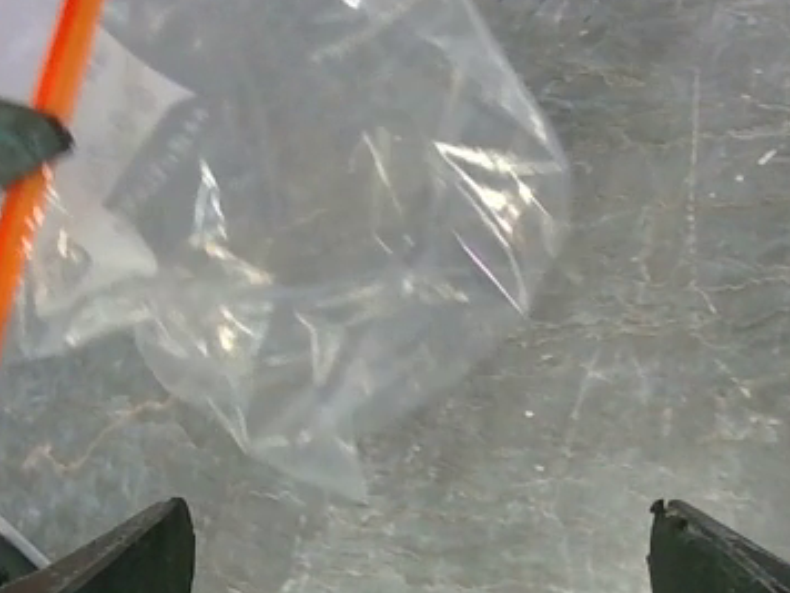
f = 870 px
The distance between the camera and the bag at pixel 307,194 comes out to 51.4cm.
The side offset from the fingertips to the bag at pixel 307,194 works out to 6.8cm left.
